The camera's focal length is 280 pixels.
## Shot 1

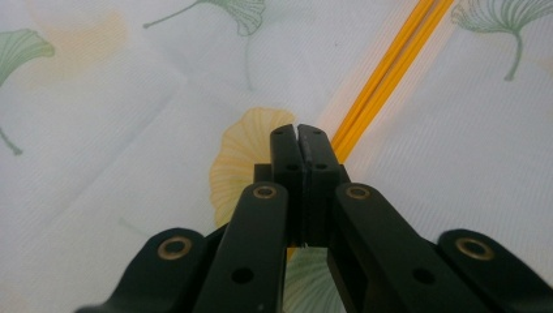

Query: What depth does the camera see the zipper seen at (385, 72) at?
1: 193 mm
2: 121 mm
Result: 2
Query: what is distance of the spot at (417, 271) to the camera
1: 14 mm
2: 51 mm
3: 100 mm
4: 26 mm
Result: 2
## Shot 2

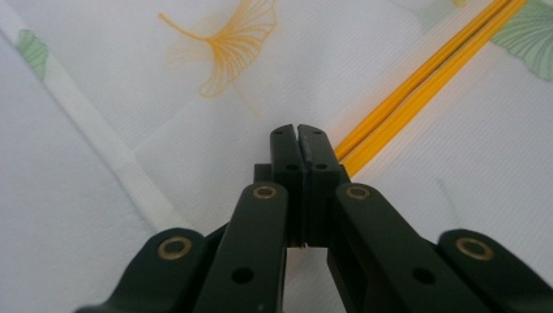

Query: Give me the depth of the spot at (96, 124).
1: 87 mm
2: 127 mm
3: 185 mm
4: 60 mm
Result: 2
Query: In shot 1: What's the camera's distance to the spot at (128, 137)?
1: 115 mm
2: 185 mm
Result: 1
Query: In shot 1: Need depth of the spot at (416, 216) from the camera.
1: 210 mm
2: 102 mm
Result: 2
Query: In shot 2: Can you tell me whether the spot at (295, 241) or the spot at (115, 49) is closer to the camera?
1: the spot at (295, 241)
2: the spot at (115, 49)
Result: 1
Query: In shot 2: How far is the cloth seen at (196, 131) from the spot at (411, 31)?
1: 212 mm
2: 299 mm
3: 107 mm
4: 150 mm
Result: 3
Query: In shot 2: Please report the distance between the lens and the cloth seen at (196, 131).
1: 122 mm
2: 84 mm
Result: 1
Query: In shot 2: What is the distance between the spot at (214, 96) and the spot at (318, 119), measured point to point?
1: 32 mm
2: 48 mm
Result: 2
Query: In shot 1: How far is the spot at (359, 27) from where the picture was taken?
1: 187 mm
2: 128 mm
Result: 2
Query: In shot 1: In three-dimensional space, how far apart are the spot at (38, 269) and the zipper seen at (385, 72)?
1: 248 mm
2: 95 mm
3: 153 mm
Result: 3
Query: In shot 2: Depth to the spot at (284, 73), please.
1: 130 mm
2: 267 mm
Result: 1
